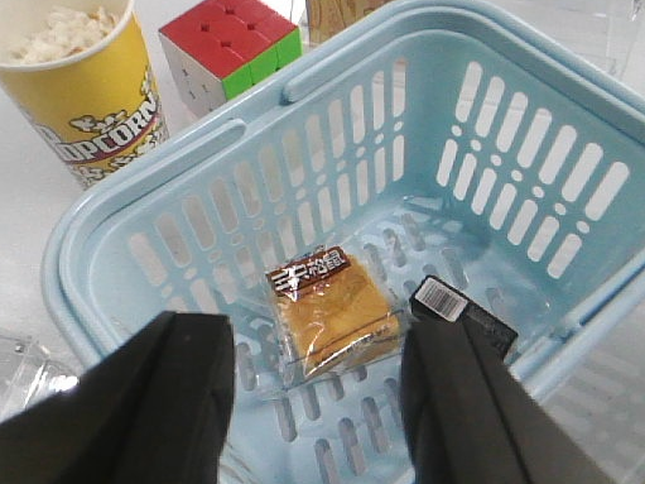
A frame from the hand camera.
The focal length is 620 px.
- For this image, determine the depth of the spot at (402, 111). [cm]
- 46.4 cm
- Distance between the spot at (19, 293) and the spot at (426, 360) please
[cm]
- 49.2 cm
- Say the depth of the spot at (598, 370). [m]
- 0.461 m
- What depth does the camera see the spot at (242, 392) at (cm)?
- 45.9 cm
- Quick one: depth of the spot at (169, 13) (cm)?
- 67.9 cm
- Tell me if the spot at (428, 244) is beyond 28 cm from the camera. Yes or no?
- Yes
